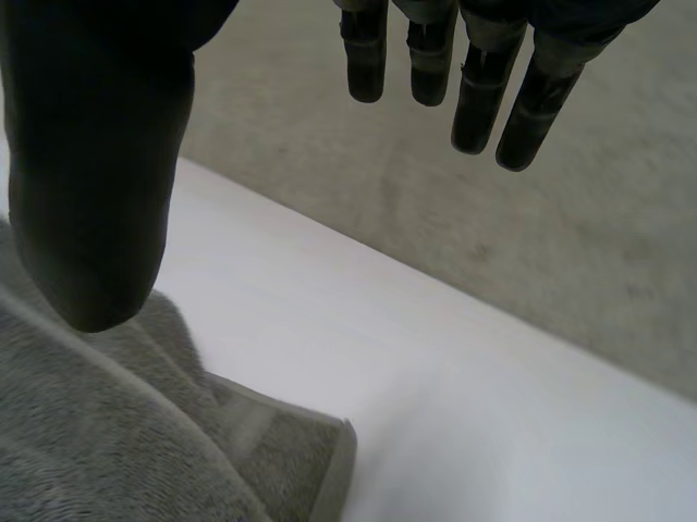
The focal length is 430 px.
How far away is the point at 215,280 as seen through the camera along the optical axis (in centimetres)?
50.1

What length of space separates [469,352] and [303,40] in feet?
1.98

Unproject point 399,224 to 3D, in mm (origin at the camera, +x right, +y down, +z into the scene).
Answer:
(92, -56, 727)

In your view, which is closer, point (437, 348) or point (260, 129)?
point (437, 348)

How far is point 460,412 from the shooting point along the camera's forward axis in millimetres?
406

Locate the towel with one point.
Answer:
(295, 456)

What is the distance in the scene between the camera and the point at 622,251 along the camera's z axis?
0.57 metres

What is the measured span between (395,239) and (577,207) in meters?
0.28

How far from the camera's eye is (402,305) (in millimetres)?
578

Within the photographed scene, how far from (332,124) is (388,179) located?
0.479 ft

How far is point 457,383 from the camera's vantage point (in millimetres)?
447

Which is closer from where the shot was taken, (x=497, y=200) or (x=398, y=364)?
(x=398, y=364)

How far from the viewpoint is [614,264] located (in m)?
0.57

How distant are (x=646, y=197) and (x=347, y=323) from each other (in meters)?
0.42

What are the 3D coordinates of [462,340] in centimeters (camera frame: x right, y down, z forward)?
(14.7, 10.4, 53.4)

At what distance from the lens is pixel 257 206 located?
31.12 inches

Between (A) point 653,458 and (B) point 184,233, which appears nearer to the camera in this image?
(A) point 653,458

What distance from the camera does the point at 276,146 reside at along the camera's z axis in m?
0.83
